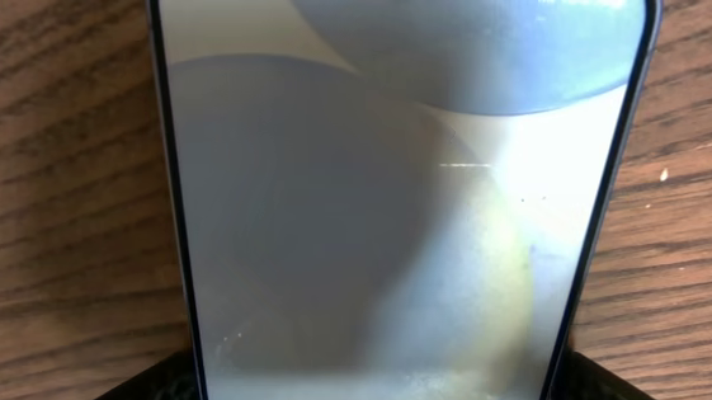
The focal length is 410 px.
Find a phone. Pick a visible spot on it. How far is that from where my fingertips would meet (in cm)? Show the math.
Where the fingertips would meet: pixel (362, 375), depth ~ 9.5 cm
Phone: pixel (395, 128), depth ~ 6.6 cm
Ahead = object depth - fingertip depth = 6.6 - 9.5 = -2.9 cm
Right of the fingertips ~ 0.6 cm
Down from the fingertips ~ -5.0 cm
Straight-line distance = sqrt(ahead**2 + right**2 + down**2) = sqrt((-2.9)**2 + 0.6**2 + (-5.0)**2) = 5.8 cm
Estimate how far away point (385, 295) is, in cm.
7.8
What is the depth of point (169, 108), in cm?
6.7
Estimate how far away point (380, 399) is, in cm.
8.8
